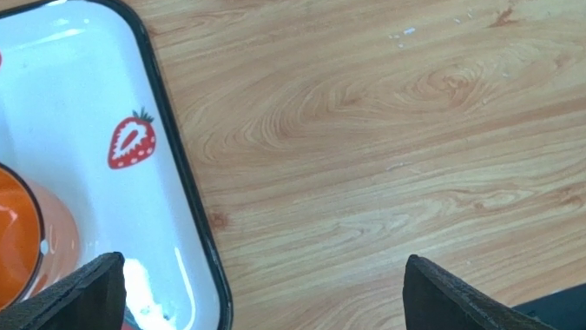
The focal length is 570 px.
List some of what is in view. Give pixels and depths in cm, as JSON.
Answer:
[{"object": "strawberry tray", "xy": [181, 161], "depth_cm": 37.3}]

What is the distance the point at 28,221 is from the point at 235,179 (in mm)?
139

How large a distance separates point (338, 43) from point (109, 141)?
177mm

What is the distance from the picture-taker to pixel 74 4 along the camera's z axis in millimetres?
381

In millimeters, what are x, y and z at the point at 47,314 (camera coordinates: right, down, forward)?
(-43, 26, 95)

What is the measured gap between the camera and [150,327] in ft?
1.18

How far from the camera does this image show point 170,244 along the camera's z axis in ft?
1.21

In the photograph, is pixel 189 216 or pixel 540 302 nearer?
pixel 189 216

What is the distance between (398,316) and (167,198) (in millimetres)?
178

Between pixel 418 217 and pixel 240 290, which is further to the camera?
pixel 418 217

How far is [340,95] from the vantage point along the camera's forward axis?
0.41 metres

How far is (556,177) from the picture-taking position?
16.50 inches

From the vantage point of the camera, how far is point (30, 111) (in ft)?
1.23

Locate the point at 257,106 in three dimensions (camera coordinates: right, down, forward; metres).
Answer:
(-0.026, -0.041, 0.401)

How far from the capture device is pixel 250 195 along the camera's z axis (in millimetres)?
388

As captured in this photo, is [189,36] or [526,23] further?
[526,23]

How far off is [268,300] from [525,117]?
0.758ft

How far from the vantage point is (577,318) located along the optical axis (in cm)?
41.6
